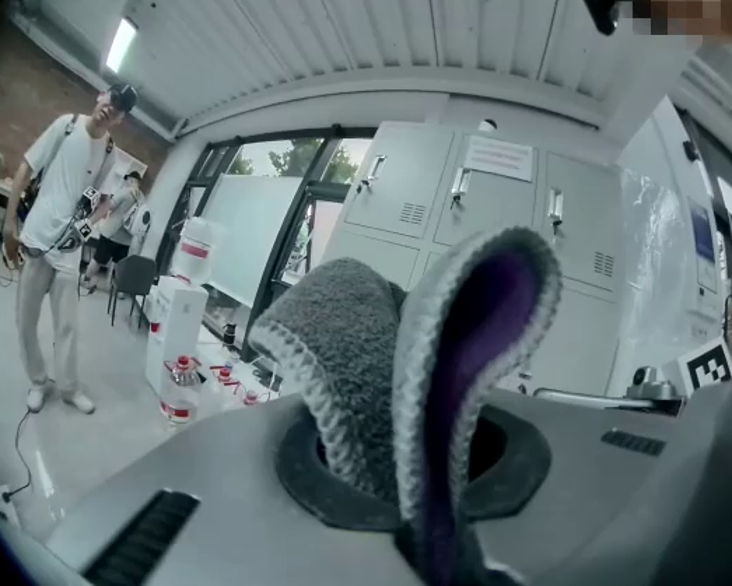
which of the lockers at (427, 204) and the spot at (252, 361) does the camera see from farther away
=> The spot at (252, 361)
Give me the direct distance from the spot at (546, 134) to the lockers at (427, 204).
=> Around 122.1 cm
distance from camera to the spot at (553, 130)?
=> Around 79.8 cm
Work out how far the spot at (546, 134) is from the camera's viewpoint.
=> Around 81.7 cm
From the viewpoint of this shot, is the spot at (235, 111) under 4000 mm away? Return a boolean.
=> True
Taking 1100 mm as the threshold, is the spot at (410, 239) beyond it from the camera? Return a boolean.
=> False
